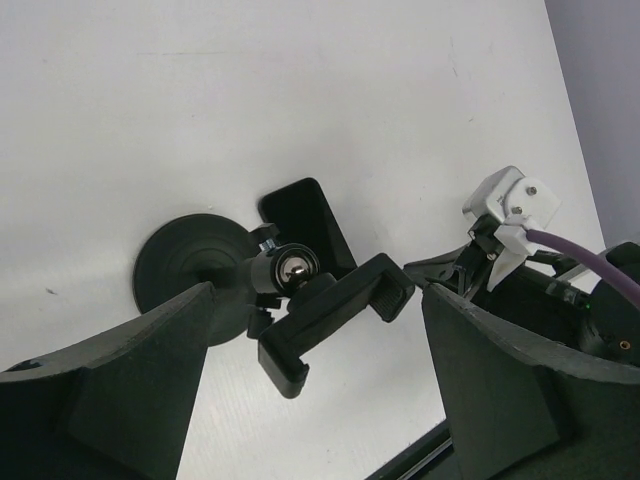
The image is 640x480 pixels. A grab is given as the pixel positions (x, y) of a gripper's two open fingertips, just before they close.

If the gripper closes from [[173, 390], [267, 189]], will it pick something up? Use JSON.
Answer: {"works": false, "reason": "slips"}

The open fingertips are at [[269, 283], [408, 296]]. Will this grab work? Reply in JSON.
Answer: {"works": false, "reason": "slips"}

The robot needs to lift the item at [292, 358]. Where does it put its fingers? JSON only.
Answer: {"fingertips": [[313, 384], [330, 214]]}

